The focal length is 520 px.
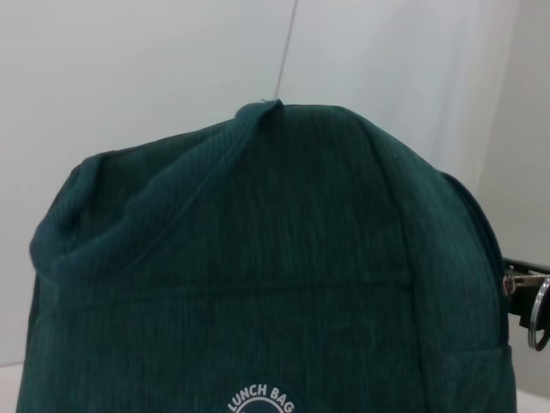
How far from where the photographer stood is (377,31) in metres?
0.878

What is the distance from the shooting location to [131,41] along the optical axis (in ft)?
1.609

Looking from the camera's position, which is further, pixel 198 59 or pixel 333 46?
pixel 333 46

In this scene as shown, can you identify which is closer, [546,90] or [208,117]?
[208,117]

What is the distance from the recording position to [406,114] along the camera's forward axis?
1049 mm

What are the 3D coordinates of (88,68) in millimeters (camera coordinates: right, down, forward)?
(-157, -122, 460)

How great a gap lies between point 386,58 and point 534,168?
901 mm

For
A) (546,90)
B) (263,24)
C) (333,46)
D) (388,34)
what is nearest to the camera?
(263,24)

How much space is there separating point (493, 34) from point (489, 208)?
52.4cm

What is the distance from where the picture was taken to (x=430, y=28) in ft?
3.467

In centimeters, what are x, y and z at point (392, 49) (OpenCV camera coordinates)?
(21.8, -28.4, 93.7)

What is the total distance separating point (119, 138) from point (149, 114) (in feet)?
0.140

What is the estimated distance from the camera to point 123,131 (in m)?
0.501

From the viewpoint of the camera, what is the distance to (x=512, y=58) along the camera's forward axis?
5.373 ft

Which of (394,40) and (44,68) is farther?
(394,40)

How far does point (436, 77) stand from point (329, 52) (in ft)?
1.523

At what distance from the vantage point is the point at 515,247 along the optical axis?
160.7 cm

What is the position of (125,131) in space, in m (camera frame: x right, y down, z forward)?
(-0.138, -0.074, 0.502)

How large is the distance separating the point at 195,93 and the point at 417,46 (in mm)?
616

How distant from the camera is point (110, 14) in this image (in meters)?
0.467

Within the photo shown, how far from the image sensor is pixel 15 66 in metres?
0.409

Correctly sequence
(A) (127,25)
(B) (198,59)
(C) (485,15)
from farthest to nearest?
(C) (485,15)
(B) (198,59)
(A) (127,25)

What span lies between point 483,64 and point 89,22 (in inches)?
48.10
